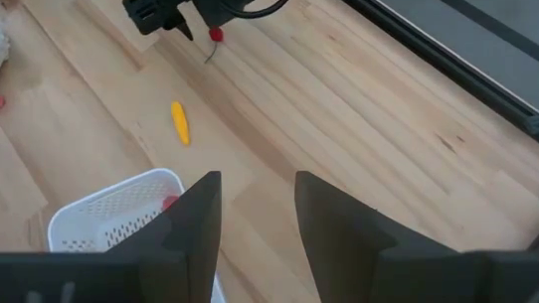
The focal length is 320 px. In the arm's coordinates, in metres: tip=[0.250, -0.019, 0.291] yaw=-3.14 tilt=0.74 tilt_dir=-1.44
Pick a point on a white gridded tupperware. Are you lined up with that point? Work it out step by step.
White gridded tupperware: pixel (98, 220)
Where the gripper would land if lowered vertically: (270, 233)
Gap right in the image ≈ -0.212 m
Gap up in the image ≈ 0.015 m
Image right, in the arm's axes = (cos(yaw), sin(yaw)) = (cos(-3.14), sin(-3.14)) = (-1.000, -0.002)
Image up, in the arm's axes = (-sin(yaw), cos(yaw)) = (0.002, -1.000)
Move = gap right × image right + gap up × image up = -0.212 × (-1.000, -0.002) + 0.015 × (0.002, -1.000) = (0.212, -0.015) m
Target = tip + move = (0.250, -0.019) + (0.212, -0.015) = (0.462, -0.034) m
Length of the move = √(0.212² + (-0.015)²) = 0.213 m
Lined up (within 0.02 m)? 0.213 ≥ 0.02, so no
